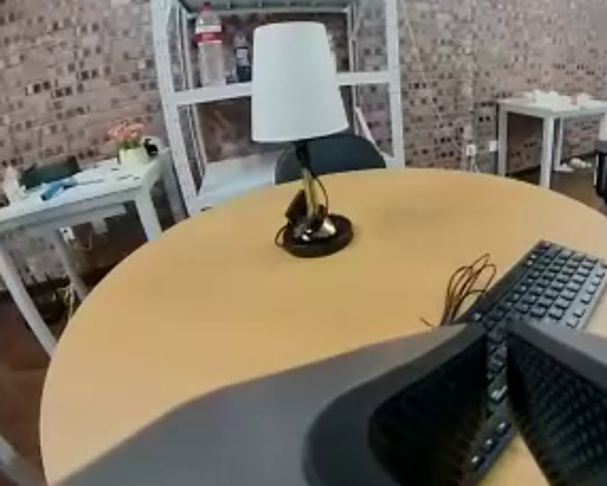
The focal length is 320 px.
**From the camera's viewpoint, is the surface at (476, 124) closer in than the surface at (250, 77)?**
No

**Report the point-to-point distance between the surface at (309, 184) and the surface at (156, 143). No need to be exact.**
I get 1.4 metres.

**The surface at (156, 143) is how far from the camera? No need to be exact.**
Around 1.7 metres.

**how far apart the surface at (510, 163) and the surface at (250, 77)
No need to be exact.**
Roughly 2.2 metres.

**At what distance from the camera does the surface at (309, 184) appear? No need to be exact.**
The surface at (309, 184) sits about 0.6 metres away.

